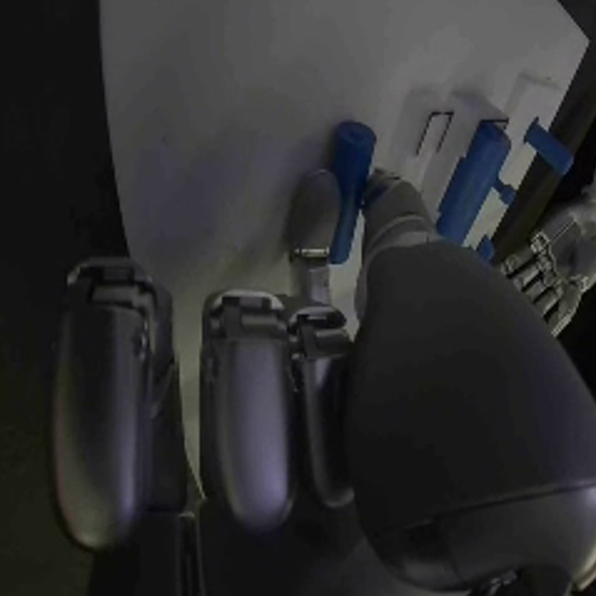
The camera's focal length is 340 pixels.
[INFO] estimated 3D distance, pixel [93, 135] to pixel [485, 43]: 177 mm
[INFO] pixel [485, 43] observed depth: 135 mm
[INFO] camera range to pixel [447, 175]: 169 mm
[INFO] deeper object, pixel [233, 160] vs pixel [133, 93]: Pixel [233, 160]
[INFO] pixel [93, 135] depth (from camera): 76 mm
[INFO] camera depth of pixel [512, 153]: 238 mm
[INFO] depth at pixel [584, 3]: 168 mm
